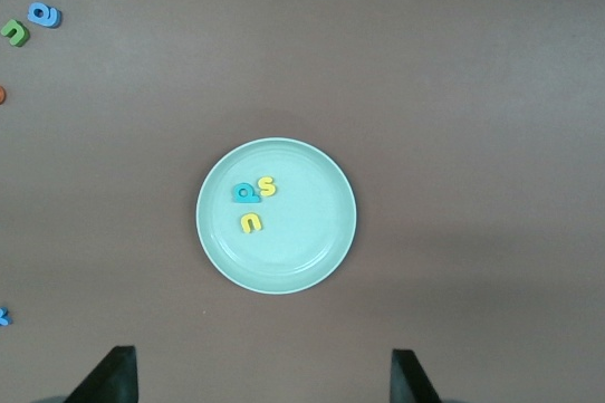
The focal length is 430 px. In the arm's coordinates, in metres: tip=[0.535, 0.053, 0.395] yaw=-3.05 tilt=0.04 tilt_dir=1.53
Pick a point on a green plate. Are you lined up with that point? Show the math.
Green plate: at (305, 256)
Where the gripper would land: (286, 201)
Gap right in the image ≈ 0.023 m
Gap up in the image ≈ -0.072 m
Image right, in the arm's axes = (cos(yaw), sin(yaw)) = (cos(-3.05), sin(-3.05)) = (-0.996, -0.091)
Image up, in the arm's axes = (-sin(yaw), cos(yaw)) = (0.091, -0.996)
Move = gap right · image right + gap up · image up = 0.023 · (-0.996, -0.091) + (-0.072) · (0.091, -0.996) = (-0.029, 0.070) m
Goal = tip + move = (0.535, 0.053) + (-0.029, 0.070) = (0.506, 0.123) m
Length of the move = √((-0.029)² + 0.070²) = 0.076 m
Lined up (within 0.02 m)? 0.076 ≥ 0.02, so no
